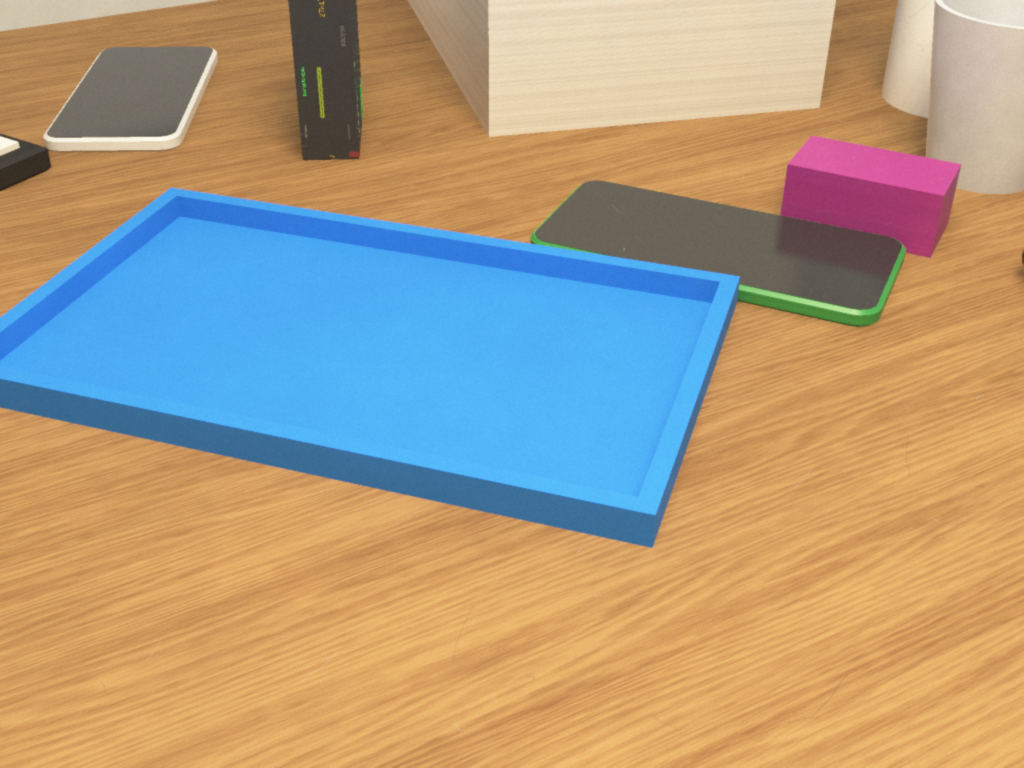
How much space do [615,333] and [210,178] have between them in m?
0.252

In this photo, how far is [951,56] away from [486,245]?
0.828 feet

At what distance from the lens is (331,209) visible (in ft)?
2.005

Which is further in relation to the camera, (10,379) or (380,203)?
(380,203)

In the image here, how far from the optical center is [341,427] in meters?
0.453

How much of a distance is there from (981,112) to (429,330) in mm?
303

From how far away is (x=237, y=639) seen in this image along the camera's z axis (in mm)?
368

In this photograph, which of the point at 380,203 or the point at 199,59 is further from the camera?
the point at 199,59

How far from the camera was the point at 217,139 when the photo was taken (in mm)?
683

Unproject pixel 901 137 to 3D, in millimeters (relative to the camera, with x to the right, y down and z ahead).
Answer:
(218, -138, 694)

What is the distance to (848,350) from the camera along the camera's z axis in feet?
1.661

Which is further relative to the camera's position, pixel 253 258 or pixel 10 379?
pixel 253 258

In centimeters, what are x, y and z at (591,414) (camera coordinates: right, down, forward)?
(3.0, 1.1, 46.1)

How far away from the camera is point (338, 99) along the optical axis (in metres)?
0.643

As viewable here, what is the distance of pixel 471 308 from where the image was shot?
0.526 metres

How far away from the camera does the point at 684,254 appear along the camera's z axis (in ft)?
1.828

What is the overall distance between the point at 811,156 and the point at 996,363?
0.146m
